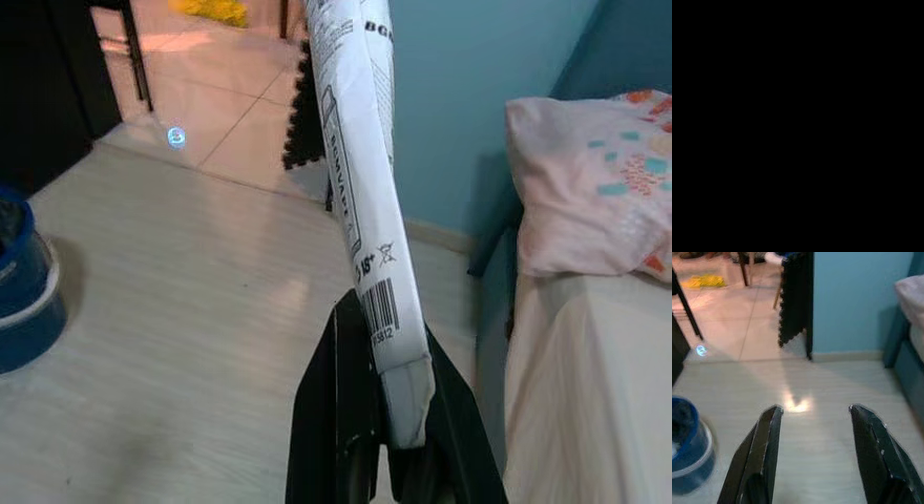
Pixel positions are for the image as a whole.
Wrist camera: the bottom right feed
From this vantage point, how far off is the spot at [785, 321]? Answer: 1.194 meters.
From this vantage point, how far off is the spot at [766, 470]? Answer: 0.072 meters.
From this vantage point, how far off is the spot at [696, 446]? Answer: 0.731 meters.
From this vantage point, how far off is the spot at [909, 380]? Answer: 0.989 meters.
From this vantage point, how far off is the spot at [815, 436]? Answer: 0.933 meters.
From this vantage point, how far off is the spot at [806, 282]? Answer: 0.990 meters.
